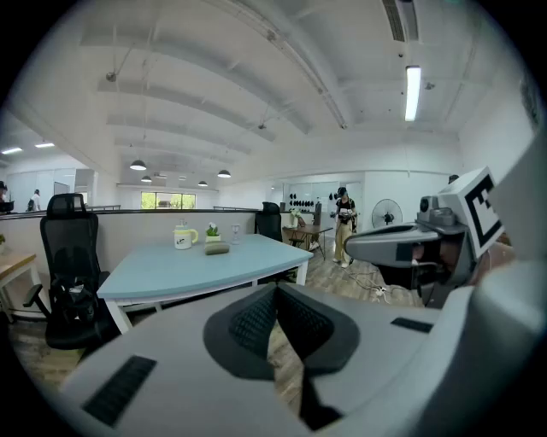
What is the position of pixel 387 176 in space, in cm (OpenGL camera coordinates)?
(268.3, 102.4, -235.0)

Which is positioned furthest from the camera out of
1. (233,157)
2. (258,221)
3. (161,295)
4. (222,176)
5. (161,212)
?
(233,157)

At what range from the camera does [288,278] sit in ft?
5.844

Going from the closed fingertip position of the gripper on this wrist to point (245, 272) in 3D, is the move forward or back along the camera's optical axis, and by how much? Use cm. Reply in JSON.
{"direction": "forward", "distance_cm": 47.8}

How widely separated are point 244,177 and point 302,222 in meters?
4.023

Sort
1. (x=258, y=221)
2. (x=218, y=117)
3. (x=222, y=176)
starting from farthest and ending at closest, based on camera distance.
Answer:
(x=222, y=176)
(x=218, y=117)
(x=258, y=221)

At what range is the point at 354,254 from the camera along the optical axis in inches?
5.28

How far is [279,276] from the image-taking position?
174.4 centimetres

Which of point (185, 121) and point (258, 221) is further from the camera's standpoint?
point (185, 121)

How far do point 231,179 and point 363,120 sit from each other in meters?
5.494

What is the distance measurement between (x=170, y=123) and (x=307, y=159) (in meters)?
4.472

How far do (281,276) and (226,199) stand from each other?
4957mm

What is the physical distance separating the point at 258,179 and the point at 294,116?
106.76 inches

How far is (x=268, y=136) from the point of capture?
3.993 meters

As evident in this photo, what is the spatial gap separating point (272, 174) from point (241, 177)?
1.799 meters

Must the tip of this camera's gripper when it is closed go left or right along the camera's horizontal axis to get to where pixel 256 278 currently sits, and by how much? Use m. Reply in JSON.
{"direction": "left", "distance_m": 0.092}

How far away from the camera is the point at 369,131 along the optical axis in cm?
239.3

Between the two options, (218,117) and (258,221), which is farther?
(218,117)

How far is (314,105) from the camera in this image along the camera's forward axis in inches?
93.11

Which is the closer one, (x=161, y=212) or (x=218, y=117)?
(x=161, y=212)

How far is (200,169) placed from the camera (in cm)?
555.1

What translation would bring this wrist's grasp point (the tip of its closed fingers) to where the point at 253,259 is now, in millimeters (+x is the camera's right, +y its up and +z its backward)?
(-128, -188, -653)

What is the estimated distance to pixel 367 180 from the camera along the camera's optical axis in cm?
270.1

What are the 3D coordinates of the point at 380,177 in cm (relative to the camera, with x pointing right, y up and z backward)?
(257.0, 102.3, -247.1)

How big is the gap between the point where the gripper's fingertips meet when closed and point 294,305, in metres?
0.032

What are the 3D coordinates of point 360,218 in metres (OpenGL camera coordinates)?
(2.291, 0.044, -3.016)

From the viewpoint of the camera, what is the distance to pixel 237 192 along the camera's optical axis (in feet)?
18.882
